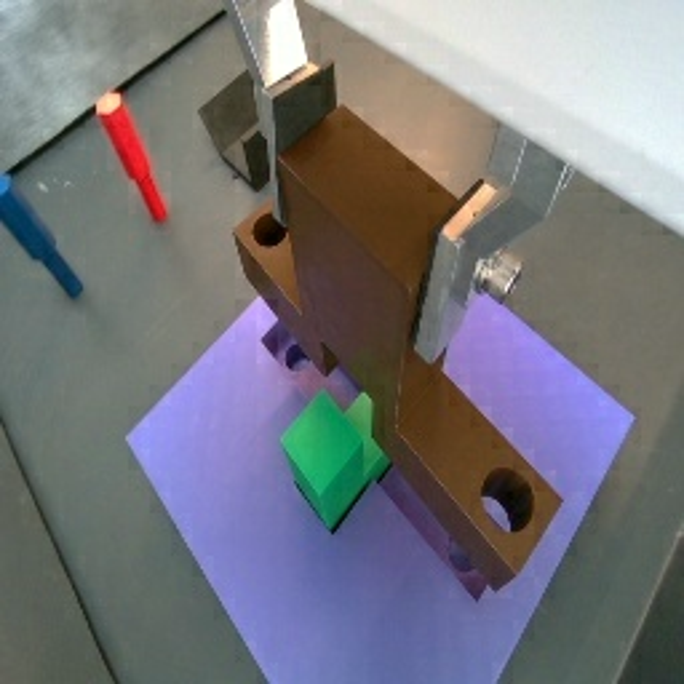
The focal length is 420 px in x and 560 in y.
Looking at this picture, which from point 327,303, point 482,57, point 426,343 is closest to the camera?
point 482,57

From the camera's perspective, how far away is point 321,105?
159 millimetres

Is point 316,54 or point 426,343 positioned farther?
point 316,54

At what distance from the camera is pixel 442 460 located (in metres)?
0.186

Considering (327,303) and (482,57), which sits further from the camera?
(327,303)

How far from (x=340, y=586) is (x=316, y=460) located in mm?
65

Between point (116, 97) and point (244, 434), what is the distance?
246 mm

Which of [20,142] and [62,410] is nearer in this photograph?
[62,410]

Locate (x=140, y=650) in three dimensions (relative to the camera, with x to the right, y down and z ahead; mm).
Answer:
(-128, 152, 274)

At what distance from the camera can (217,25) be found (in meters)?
0.562

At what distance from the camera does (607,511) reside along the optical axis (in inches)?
11.24

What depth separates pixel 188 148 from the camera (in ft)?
1.535

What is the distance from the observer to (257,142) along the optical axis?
401 mm

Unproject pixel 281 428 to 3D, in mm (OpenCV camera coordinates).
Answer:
(-33, 40, 269)

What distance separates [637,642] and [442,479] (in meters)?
0.181

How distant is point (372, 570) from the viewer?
23.3 cm

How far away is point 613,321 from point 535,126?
339 mm

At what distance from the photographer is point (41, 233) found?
345 millimetres

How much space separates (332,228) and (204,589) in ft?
0.745

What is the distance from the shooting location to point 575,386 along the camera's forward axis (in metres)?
0.266

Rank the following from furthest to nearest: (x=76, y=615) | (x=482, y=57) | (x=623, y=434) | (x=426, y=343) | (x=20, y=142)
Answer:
(x=20, y=142), (x=76, y=615), (x=623, y=434), (x=426, y=343), (x=482, y=57)

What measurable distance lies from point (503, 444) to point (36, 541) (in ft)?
1.026

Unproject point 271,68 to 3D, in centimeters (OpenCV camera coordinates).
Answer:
(-2.2, -7.3, 14.5)
